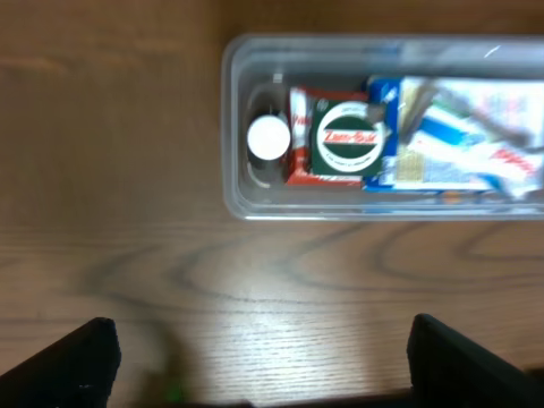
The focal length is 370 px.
TCP to the container at 272,62, side/vertical/depth components?
Answer: 1.6 cm to the right, 4.3 cm up, 26.3 cm forward
How far left or right should I steer the arm to line up with the white cap at 268,134?
Answer: 1.0 cm to the right
Along the approach axis only, how far from the fingertips to the white cap at 268,134?
Answer: roughly 19.5 cm
